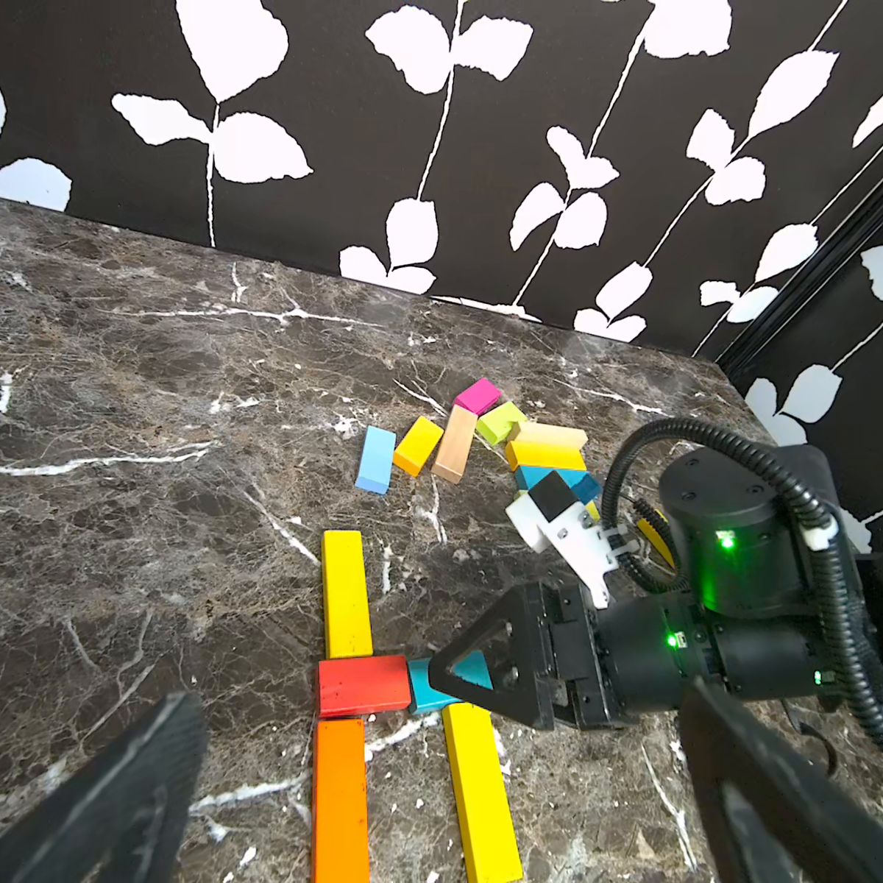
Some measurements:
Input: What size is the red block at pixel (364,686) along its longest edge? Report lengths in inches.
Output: 2.3 in
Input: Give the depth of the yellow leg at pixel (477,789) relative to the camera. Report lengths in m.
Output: 0.309 m
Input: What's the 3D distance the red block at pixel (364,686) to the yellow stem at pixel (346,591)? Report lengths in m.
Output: 0.062 m
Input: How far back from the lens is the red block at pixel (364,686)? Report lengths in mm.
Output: 322 mm
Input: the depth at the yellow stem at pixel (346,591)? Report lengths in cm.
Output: 35.9 cm
